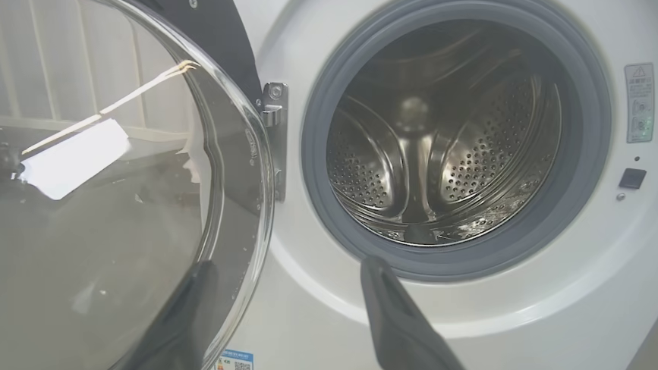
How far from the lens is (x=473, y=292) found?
0.48 meters

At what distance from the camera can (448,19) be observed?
39.4 centimetres

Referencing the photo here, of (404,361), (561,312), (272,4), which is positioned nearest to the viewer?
(404,361)

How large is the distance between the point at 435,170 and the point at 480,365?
374 mm

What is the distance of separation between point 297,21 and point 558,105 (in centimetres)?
29.4

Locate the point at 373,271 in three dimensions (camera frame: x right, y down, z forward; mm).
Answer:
(11, 22, 94)

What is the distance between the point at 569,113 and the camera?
0.42m

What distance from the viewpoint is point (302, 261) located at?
0.48 metres

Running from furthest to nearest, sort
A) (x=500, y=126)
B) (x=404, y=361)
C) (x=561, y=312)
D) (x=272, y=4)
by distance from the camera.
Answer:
(x=500, y=126) → (x=561, y=312) → (x=272, y=4) → (x=404, y=361)

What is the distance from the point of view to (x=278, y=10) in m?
0.38

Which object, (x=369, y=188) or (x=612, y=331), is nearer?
(x=612, y=331)

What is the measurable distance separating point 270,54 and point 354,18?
9.2cm

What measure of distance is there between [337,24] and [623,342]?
0.52 meters

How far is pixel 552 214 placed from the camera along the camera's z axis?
44.2 centimetres

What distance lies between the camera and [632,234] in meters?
0.43

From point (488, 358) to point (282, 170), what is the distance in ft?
1.21

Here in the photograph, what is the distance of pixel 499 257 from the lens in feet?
1.52

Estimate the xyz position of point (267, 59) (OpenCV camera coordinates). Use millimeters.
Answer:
(-67, -133, 411)

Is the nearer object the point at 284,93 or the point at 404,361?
the point at 404,361

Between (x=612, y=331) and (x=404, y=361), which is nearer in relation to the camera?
(x=404, y=361)

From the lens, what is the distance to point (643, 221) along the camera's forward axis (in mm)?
429

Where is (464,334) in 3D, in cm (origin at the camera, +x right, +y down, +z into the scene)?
(17.9, 19.8, 48.4)

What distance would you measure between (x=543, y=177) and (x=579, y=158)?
0.05 m
